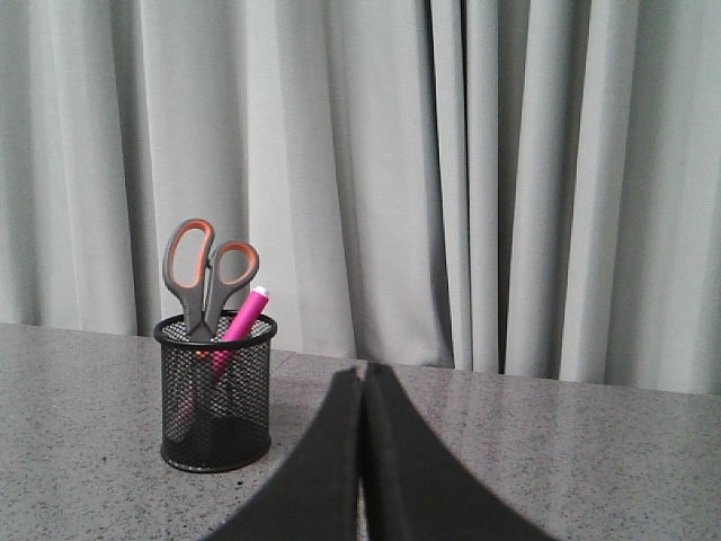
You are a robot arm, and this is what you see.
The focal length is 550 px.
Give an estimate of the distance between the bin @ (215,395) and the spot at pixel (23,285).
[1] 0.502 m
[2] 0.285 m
[1]
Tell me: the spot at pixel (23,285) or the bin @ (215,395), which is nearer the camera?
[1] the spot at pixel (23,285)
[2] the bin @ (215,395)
[2]
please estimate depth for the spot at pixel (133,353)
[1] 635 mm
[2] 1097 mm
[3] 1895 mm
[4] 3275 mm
[1]
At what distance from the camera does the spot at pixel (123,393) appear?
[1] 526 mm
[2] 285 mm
[1]
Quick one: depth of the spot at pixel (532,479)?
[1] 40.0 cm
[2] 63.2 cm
[1]
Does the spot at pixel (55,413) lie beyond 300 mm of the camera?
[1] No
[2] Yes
[2]
